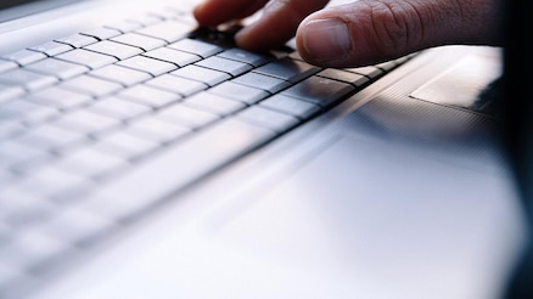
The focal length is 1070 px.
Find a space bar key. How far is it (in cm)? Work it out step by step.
Position in the image: (177, 169)
Opposite edges: (91, 210), (267, 130)
Apparent size = √((267 - 91)² + (210 - 130)²) = 193 px
Actual size ≈ 5.8 cm
Depth = focal length · actual size / apparent size = 1070 · 5.8 / 193 = 32.2 cm
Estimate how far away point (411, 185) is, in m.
0.33
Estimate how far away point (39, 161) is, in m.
0.32
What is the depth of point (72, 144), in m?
0.33
